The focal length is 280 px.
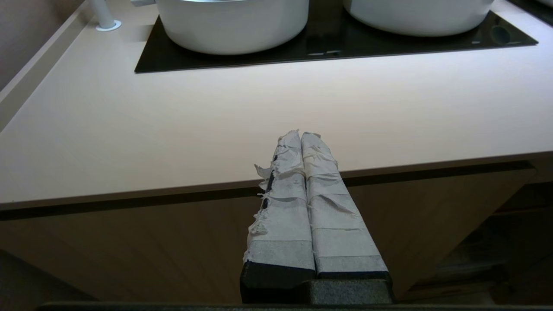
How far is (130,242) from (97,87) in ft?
0.921

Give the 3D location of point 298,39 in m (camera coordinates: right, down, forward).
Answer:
(0.046, -0.257, 0.601)

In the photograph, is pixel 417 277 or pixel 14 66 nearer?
pixel 14 66

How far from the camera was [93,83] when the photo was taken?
0.513 metres

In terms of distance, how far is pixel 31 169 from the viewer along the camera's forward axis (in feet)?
1.248

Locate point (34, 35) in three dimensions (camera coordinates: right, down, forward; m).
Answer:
(-0.510, -0.261, 0.592)

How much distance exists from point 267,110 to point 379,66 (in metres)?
0.242

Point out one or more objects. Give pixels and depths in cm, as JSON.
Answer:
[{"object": "cabinet", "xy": [129, 251], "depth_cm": 45.7}, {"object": "counter", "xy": [173, 129], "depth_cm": 42.4}]

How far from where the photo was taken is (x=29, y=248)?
0.418m

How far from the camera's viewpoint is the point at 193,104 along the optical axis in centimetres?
46.4

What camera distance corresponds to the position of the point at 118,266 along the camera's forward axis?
495mm

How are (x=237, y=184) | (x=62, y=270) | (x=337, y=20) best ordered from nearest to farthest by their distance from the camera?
(x=237, y=184), (x=62, y=270), (x=337, y=20)

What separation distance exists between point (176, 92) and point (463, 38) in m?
0.592

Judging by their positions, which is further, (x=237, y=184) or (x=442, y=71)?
(x=442, y=71)

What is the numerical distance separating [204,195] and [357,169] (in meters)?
0.203

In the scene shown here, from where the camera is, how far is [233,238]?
46.1 centimetres

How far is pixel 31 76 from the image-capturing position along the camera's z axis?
50.5 centimetres

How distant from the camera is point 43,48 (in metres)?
0.560
